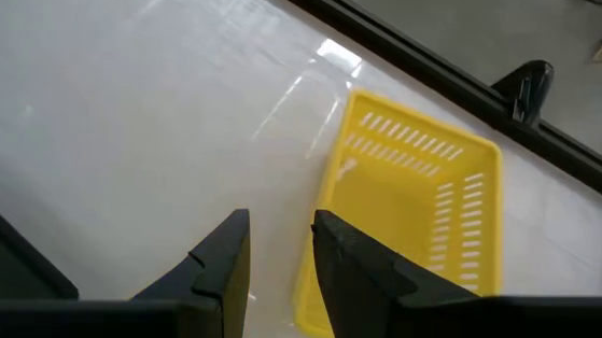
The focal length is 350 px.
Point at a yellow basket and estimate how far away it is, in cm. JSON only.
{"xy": [413, 186], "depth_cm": 27.3}
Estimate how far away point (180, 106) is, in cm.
26.6
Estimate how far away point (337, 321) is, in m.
0.086
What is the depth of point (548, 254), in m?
0.278
